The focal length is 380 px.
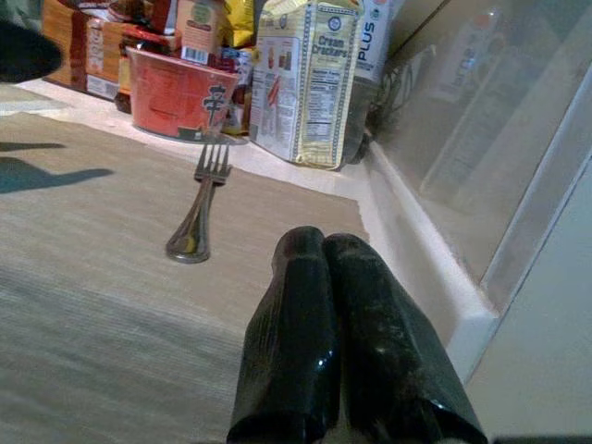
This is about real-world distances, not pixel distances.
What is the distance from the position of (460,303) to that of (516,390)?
0.110ft

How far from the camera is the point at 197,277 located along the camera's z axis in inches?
6.55

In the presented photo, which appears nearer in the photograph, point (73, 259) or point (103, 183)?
point (73, 259)

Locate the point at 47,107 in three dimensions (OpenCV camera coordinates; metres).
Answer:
(-0.278, -0.122, 0.414)

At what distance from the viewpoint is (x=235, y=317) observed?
0.480ft

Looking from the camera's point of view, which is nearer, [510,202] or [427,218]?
[510,202]

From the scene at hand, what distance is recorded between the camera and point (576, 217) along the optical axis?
0.355 ft

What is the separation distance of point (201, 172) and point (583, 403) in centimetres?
27.5

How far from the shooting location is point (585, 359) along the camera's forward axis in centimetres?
12.1

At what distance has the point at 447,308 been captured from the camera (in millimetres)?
144

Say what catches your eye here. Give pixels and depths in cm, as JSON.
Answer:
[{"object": "fork", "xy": [196, 208], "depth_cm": 23.5}]

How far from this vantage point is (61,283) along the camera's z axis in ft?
0.47

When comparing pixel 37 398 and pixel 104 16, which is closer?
pixel 37 398

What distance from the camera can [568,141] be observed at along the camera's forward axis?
4.58 inches

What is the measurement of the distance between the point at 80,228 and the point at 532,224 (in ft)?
0.63

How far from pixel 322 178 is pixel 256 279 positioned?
10.54 inches

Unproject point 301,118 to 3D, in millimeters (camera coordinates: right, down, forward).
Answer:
(6, -117, 444)

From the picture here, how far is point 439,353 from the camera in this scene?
0.06m
